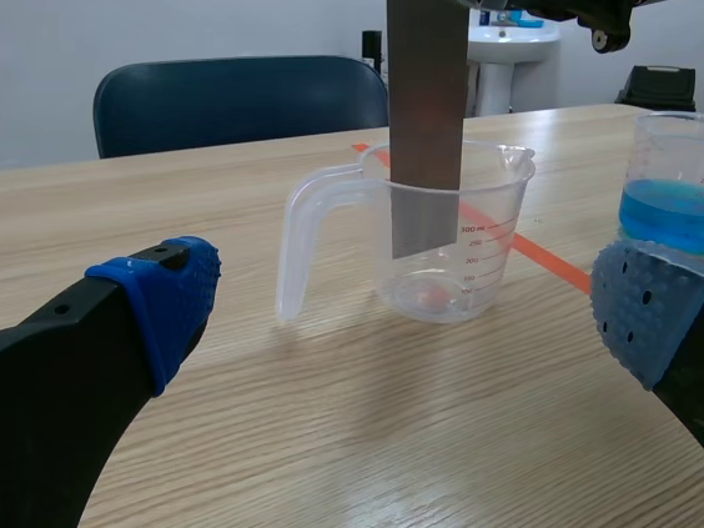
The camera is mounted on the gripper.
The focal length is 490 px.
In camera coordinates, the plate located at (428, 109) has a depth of 0.258 m.
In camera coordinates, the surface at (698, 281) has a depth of 0.080 m.
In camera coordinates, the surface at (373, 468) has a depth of 0.198 m.
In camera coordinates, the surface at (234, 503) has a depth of 0.184 m.
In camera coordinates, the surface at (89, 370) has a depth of 0.077 m.
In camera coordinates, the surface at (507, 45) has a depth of 2.078 m.
